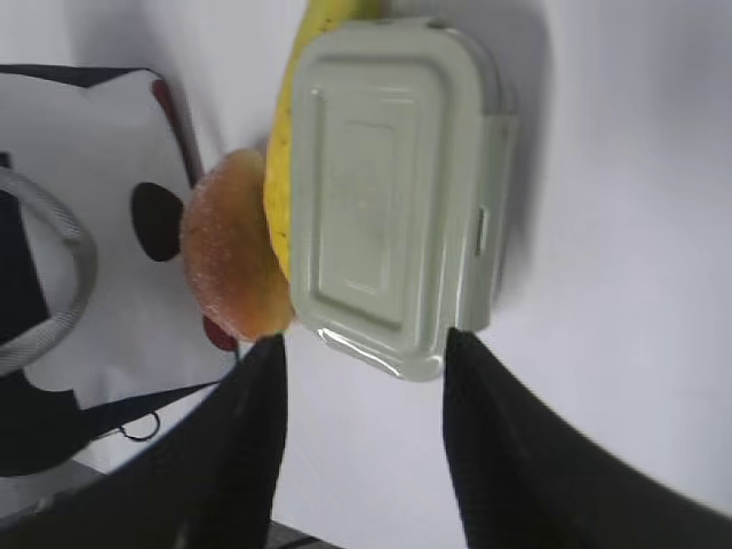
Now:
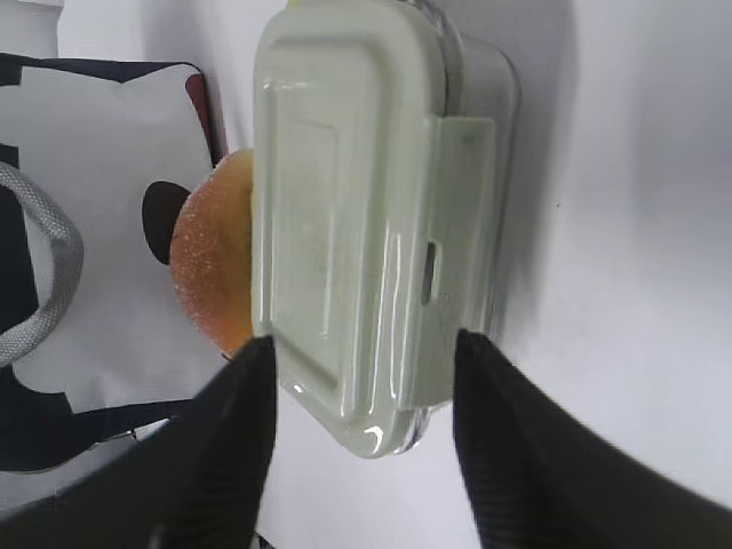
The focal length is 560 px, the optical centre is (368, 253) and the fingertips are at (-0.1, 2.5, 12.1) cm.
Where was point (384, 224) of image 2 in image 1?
[446, 197]
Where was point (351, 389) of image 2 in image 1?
[415, 327]
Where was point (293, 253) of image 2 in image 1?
[347, 228]
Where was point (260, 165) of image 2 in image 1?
[306, 158]
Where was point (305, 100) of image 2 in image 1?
[360, 104]
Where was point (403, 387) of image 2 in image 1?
[459, 320]
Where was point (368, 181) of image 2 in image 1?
[433, 165]
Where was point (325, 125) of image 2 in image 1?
[381, 124]
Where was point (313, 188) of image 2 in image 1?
[371, 174]
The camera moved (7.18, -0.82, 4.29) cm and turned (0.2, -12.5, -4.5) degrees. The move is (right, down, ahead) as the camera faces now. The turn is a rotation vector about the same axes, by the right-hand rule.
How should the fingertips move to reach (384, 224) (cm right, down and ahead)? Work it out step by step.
In image 1: (446, 197)
Lens distortion: small
With the camera's turn undone = (446, 197) rotated by (-0.2, 12.5, 4.5) degrees = (581, 207)
Shift in x = 581 - 384 = 197 px
Pixels from centre = 581 - 368 = 213 px
Depth = (focal length * move right - pixels from centre * move ahead) / shift = (560 * 7.18 - 213 * 4.29) / 197 = (4020.8 - 913.77) / 197 = 3107.03 / 197 = 15.8 cm
Right of the camera = (x - centre x) * depth / focal length = (384 - 368) * 15.8 / 560 = 0.5 cm
Down from the camera = (y - centre y) * depth / focal length = (224 - 253) * 15.8 / 560 = -0.8 cm
From the fingertips = (right, down, depth) - fingertips = (0.5, -0.8, 15.8) - (-0.1, 2.5, 12.1) = (0.6, -3.3, 3.7) cm
Between the fingers? no
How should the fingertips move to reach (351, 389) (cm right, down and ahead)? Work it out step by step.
In image 1: (415, 327)
Lens distortion: small
With the camera's turn undone = (415, 327) rotated by (-0.2, 12.5, 4.5) degrees = (536, 341)
Shift in x = 536 - 351 = 185 px
Pixels from centre = 536 - 368 = 168 px
Depth = (focal length * move right - pixels from centre * move ahead) / shift = (560 * 7.18 - 168 * 4.29) / 185 = (4020.8 - 720.72) / 185 = 3300.08 / 185 = 17.8 cm
Right of the camera = (x - centre x) * depth / focal length = (351 - 368) * 17.8 / 560 = -0.5 cm
Down from the camera = (y - centre y) * depth / focal length = (389 - 253) * 17.8 / 560 = 4.3 cm
From the fingertips = (right, down, depth) - fingertips = (-0.5, 4.3, 17.8) - (-0.1, 2.5, 12.1) = (-0.4, 1.8, 5.7) cm
Between the fingers? no
